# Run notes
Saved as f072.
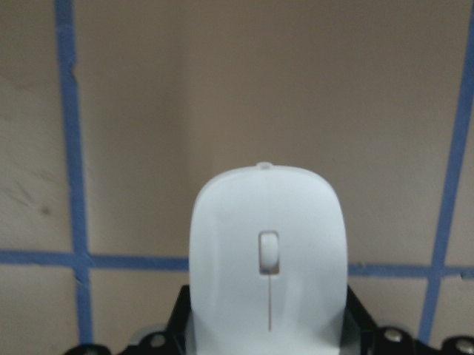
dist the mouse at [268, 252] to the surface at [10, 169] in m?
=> around 0.170 metres
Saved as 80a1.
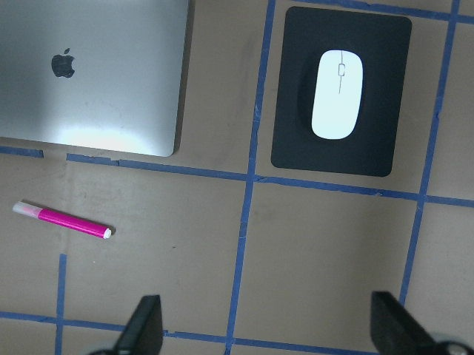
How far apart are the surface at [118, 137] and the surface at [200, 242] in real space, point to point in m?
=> around 0.180 metres
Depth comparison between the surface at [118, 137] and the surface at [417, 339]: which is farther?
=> the surface at [118, 137]
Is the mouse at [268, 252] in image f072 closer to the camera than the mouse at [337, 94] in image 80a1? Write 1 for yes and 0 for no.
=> 1
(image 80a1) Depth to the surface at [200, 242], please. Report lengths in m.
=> around 0.480 metres
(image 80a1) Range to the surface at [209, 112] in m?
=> around 0.457 metres
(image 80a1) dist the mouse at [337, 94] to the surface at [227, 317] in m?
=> around 0.343 metres
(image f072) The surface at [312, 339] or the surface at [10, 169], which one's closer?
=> the surface at [312, 339]
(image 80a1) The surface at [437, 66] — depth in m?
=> around 0.450 metres
